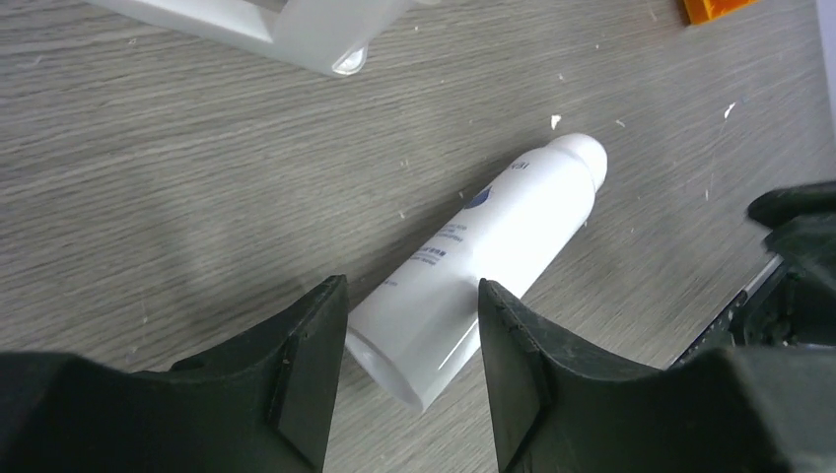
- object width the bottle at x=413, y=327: 4 cm.
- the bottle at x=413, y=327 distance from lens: 14 cm.
